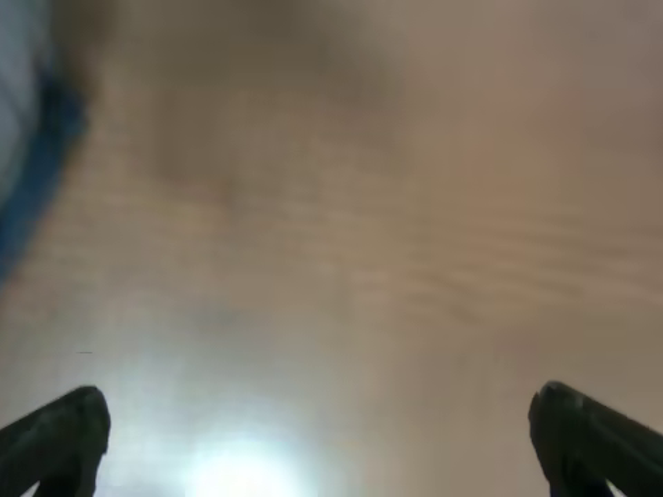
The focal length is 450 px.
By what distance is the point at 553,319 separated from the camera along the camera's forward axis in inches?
12.87

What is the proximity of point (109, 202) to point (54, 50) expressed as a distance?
0.09 m

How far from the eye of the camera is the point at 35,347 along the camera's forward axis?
0.776 ft

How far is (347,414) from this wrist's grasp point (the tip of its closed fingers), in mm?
205

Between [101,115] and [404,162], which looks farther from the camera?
[404,162]

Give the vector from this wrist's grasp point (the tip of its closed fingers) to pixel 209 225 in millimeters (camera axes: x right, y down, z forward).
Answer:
(-68, -47, 164)

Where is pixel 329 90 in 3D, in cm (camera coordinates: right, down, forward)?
(-0.2, -9.7, 27.5)

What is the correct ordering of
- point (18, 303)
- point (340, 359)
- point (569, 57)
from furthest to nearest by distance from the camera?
point (569, 57) → point (340, 359) → point (18, 303)

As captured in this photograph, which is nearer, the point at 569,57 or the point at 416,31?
the point at 416,31

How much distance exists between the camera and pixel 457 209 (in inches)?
11.90

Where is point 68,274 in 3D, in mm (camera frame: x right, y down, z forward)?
(-143, 14, 240)

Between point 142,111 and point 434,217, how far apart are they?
18.9 cm

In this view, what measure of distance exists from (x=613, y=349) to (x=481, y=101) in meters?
0.21

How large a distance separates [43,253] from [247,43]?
6.45 inches

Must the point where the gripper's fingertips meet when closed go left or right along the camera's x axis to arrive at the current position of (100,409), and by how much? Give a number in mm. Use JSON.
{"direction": "left", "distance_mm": 45}

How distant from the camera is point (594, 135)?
1.084 ft

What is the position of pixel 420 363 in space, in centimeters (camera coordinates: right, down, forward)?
(5.9, 7.6, 29.9)

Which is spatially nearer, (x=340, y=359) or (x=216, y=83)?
(x=216, y=83)

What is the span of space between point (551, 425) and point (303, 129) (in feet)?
0.72

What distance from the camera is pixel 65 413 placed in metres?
0.08

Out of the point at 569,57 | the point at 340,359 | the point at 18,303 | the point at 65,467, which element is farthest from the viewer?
the point at 569,57

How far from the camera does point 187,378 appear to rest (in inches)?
10.18

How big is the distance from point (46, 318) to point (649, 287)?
1.368 feet

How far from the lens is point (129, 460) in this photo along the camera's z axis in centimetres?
25.1

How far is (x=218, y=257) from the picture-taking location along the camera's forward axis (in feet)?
0.86

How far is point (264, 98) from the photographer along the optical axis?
0.869 feet

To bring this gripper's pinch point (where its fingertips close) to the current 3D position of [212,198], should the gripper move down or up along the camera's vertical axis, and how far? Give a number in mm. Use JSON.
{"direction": "up", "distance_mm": 63}
